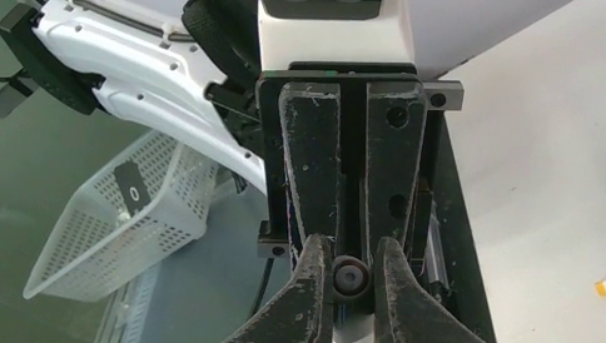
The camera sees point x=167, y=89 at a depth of 0.422 metres.
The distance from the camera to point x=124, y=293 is 0.899 metres.
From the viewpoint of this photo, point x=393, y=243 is 0.135 metres away.
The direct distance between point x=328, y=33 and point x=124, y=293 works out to 0.789 metres.
